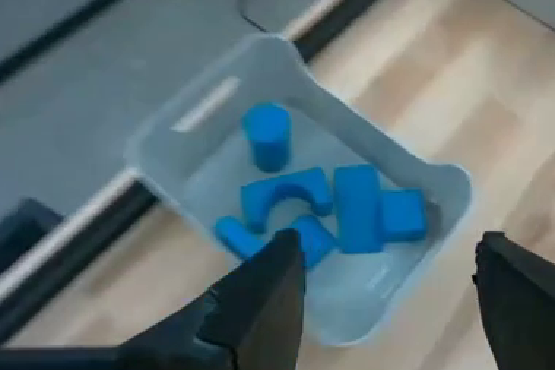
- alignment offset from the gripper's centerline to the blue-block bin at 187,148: 0.131 m to the left, 0.051 m down
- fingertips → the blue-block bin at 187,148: 0.277 m
